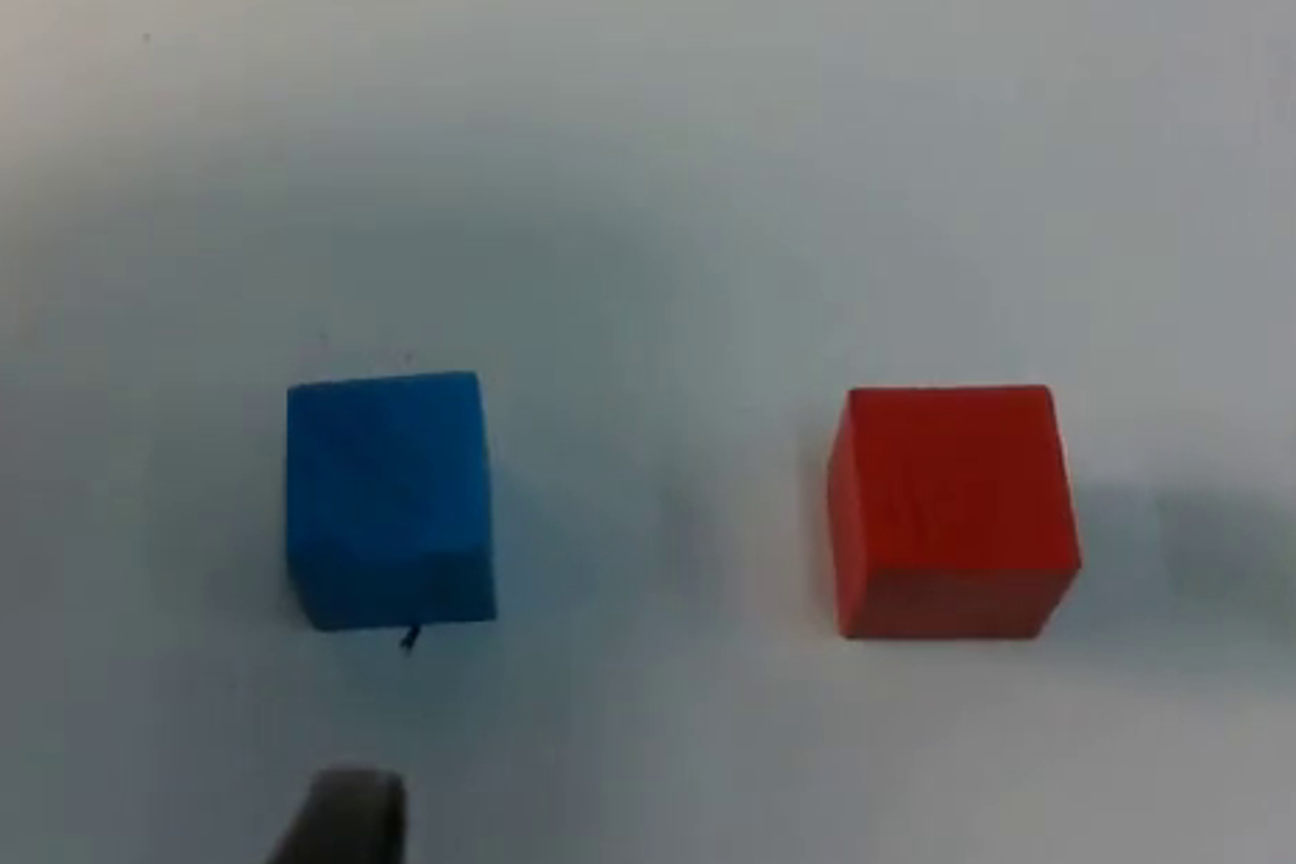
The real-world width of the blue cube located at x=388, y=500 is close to 0.05 m.
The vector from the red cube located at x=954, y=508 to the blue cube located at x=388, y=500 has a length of 0.13 m.
